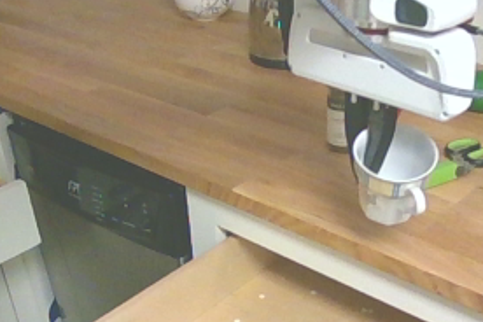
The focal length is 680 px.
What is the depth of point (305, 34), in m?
0.677
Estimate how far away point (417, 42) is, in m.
0.581
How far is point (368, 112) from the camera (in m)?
0.666
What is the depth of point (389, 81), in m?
0.625
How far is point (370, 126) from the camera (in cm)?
67.1
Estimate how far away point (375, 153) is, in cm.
67.9
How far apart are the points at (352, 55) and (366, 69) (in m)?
0.020
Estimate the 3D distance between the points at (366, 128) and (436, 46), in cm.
12.9
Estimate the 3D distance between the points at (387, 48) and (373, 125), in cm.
8.1
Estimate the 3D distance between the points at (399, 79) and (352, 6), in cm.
7.8
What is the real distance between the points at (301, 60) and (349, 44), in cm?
6.5
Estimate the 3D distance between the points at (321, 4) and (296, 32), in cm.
4.0
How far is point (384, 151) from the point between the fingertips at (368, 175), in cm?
3.5
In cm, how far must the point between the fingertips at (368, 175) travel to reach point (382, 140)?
5.0
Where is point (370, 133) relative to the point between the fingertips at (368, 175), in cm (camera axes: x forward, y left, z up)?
-3.8, 0.3, 3.9
